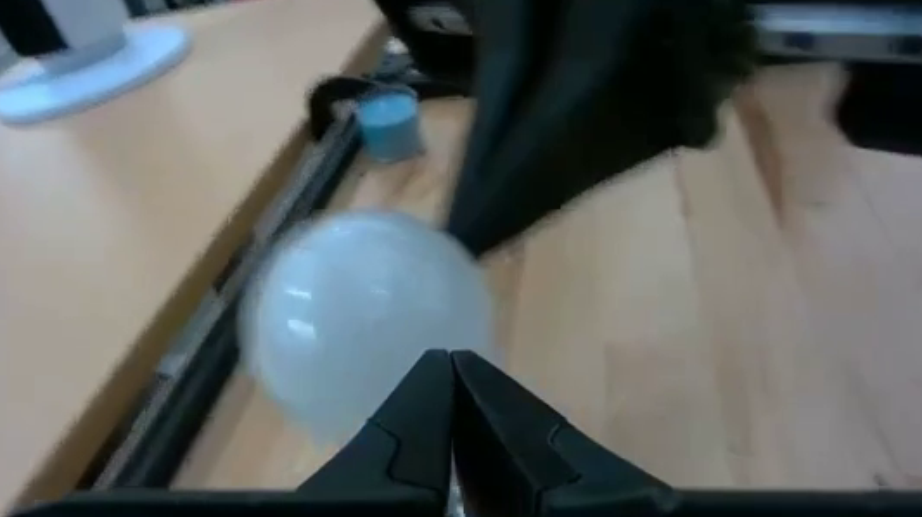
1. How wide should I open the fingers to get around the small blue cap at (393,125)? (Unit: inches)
2
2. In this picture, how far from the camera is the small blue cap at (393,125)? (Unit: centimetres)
44
